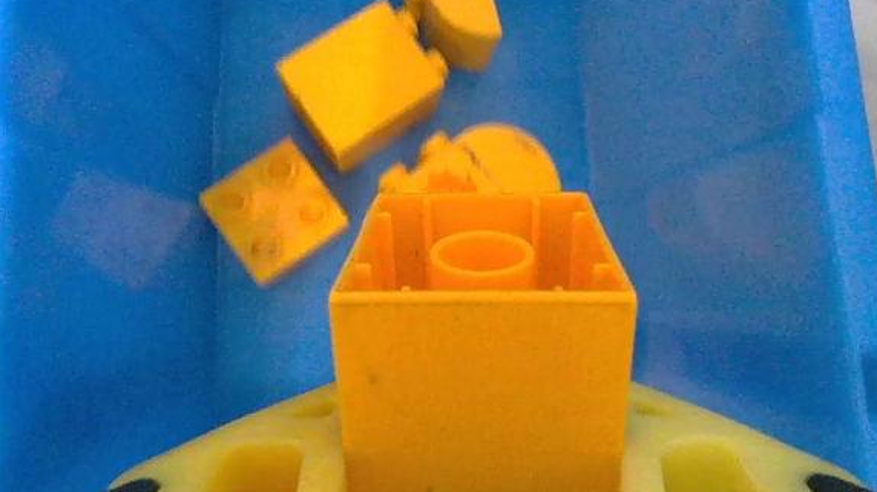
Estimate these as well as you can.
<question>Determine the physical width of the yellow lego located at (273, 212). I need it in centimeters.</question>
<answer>roughly 3.1 cm</answer>
